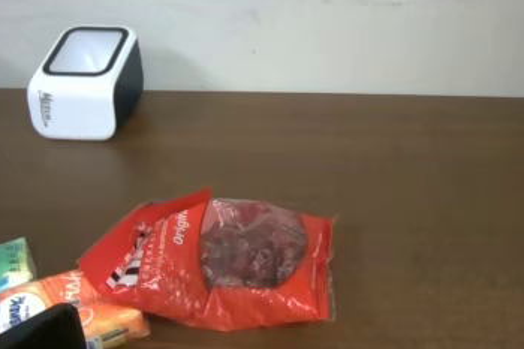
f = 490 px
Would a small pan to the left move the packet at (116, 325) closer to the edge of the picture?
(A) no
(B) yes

A

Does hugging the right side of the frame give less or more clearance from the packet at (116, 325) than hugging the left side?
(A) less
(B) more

B

